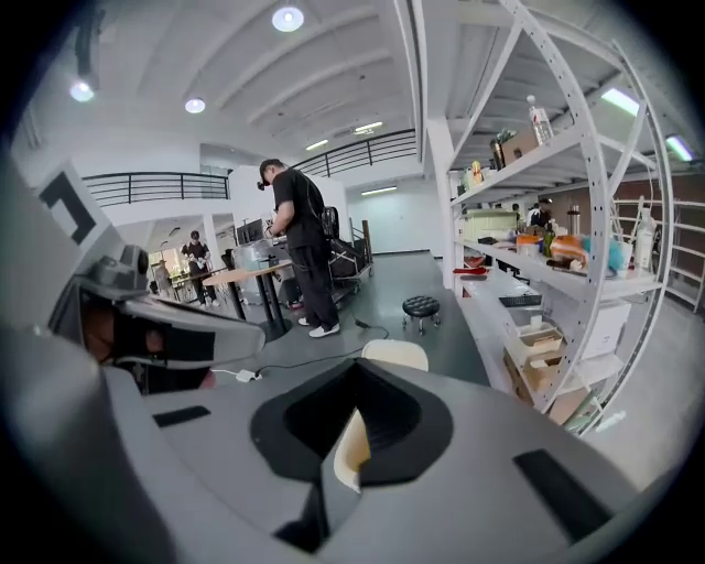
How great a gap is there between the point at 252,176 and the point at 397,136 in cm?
409.4

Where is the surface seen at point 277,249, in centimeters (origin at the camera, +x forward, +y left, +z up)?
(226.8, 113.7, 40.1)

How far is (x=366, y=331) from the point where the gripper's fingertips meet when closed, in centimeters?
151.7

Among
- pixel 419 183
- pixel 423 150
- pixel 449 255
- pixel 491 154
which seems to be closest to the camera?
pixel 491 154

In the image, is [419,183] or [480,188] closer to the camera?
[480,188]

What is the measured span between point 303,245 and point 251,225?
353.1 cm

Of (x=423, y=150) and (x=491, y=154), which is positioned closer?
(x=491, y=154)

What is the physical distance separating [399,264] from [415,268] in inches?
21.07

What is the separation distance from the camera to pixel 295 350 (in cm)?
136.9

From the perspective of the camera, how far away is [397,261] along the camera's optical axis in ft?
14.266

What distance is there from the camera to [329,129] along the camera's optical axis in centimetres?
536.7

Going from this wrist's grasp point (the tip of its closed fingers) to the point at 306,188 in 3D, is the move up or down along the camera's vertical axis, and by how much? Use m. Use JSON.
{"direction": "up", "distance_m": 0.736}

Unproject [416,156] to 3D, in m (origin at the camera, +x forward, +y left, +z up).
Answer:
(3.335, -1.449, 2.852)

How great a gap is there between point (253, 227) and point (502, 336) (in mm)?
4762

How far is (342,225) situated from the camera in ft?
10.686

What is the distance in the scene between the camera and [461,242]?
1.489 metres

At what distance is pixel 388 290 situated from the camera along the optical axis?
2485 millimetres

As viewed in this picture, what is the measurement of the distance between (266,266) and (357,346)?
41.63 inches

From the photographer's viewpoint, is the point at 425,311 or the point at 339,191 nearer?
the point at 425,311

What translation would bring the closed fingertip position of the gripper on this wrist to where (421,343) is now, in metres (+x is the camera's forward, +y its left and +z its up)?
(1.134, -0.533, -0.477)

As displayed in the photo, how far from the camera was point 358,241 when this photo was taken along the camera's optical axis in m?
2.741

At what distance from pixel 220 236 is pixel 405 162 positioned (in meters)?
8.519

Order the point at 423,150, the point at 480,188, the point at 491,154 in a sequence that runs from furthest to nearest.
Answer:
1. the point at 423,150
2. the point at 491,154
3. the point at 480,188

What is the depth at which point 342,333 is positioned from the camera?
1.561 m

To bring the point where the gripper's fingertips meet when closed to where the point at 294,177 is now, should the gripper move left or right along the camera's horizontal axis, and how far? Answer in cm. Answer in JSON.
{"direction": "left", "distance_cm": 46.1}

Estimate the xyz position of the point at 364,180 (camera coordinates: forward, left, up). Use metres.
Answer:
(4.128, -0.223, 2.614)

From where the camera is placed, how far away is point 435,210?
15.037 ft
